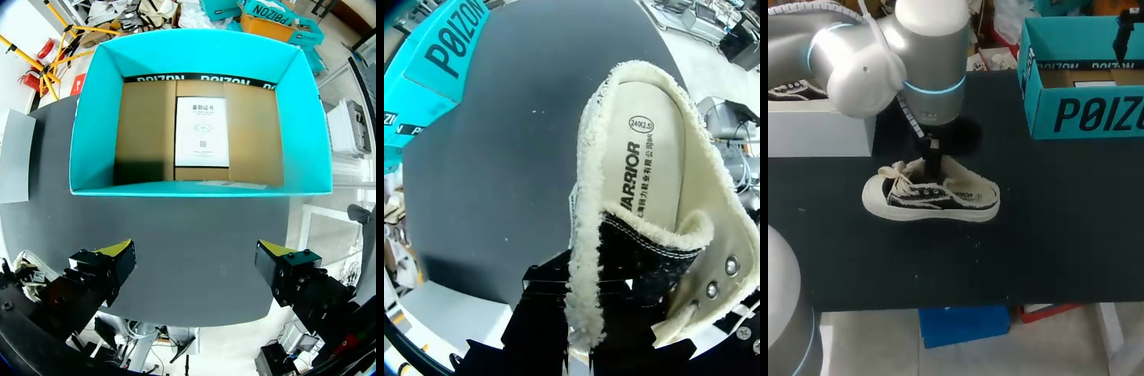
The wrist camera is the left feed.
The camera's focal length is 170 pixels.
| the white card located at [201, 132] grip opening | 11.3 cm |
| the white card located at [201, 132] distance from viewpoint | 34.8 cm |
